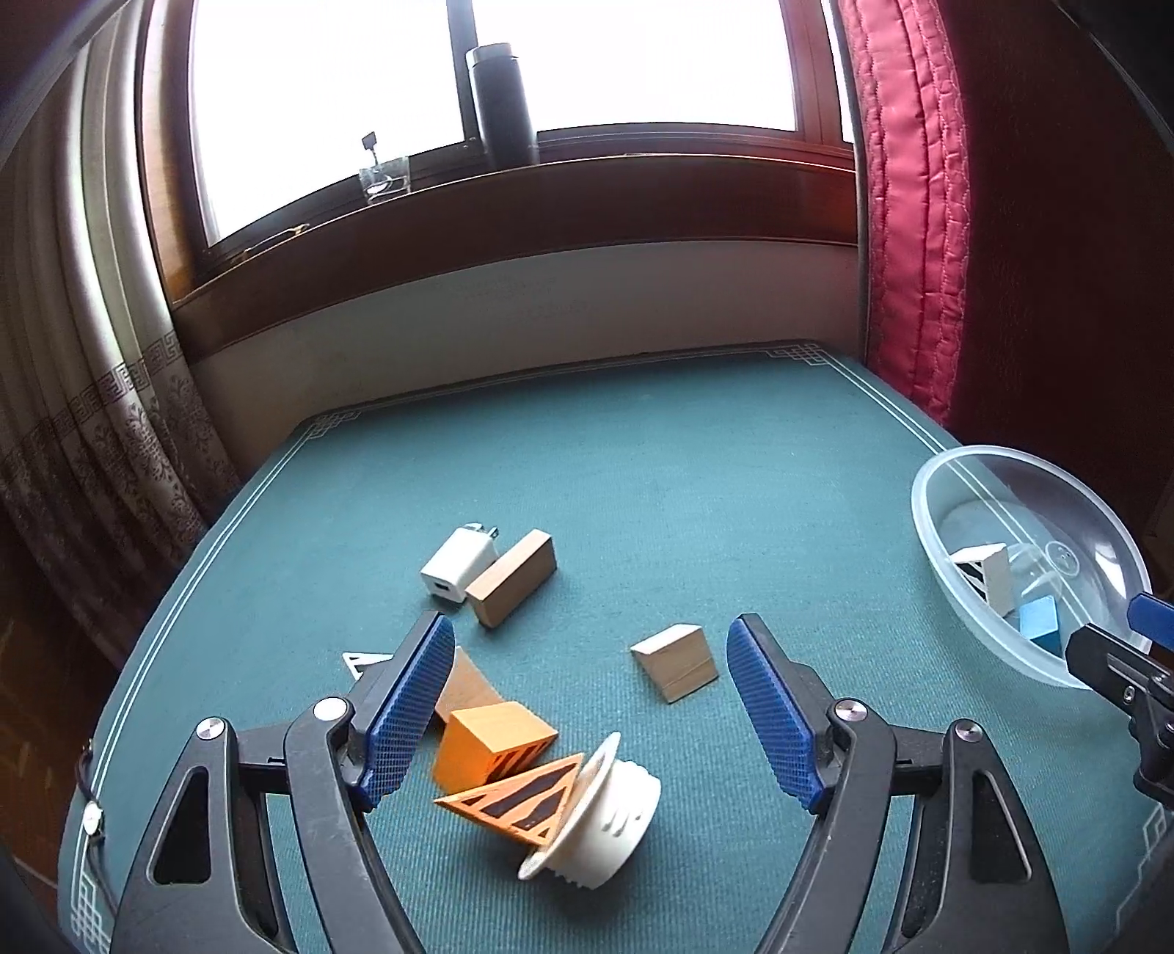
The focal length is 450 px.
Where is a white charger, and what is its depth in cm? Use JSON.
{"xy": [456, 562], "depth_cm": 26.3}
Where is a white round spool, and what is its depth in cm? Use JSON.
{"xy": [610, 815], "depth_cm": 11.3}
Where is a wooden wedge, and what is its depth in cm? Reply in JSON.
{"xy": [679, 661], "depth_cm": 19.7}
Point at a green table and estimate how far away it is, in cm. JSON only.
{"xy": [661, 478], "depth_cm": 34.0}
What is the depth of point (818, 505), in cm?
29.0
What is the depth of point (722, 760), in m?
0.165
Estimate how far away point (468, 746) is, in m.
0.161
